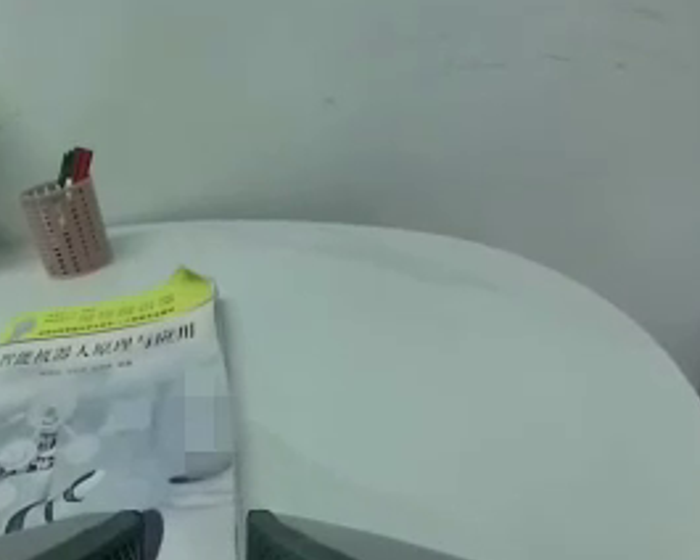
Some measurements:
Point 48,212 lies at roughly 0.33 meters from the camera.
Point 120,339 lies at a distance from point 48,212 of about 0.20 meters.
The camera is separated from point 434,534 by 0.17 meters.
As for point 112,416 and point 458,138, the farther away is point 458,138.
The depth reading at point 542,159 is 0.62 meters.
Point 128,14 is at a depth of 0.40 meters.
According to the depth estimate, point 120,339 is 0.24 meters from the camera.
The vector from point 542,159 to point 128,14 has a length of 0.61 meters.
